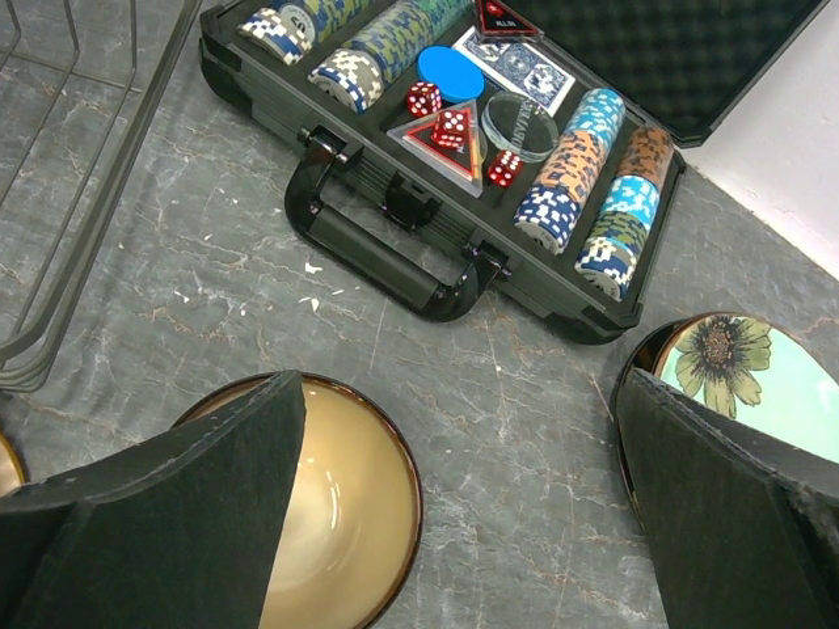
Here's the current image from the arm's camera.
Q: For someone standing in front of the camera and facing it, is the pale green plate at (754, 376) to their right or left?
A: left
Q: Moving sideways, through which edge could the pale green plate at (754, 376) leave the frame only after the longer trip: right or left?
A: left
